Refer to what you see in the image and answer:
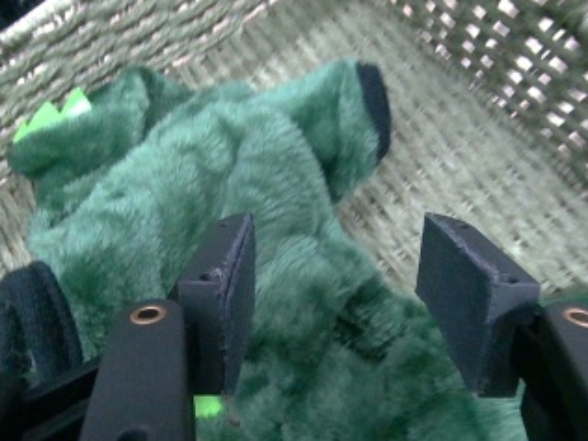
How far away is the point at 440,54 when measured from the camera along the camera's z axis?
0.206 metres

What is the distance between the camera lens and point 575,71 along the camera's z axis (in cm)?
14.1

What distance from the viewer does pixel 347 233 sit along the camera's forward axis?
0.190 m

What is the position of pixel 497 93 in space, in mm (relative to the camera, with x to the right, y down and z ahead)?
(97, -60, 189)

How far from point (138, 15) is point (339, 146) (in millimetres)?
125

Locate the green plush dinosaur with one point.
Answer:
[216, 203]

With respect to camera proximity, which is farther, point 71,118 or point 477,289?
point 71,118

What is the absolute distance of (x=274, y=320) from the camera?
0.476ft

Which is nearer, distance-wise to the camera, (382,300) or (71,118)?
(382,300)

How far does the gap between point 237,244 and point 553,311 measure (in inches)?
2.37

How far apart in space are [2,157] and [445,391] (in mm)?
243

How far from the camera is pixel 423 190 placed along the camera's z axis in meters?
0.189

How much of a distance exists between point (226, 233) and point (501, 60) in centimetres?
15.1

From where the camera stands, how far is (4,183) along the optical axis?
23.2 cm

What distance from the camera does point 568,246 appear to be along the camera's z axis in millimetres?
168

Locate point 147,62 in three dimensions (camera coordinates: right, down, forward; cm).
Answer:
(-8.0, -8.7, 22.2)

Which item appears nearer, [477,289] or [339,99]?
[477,289]

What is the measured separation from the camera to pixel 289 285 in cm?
14.2
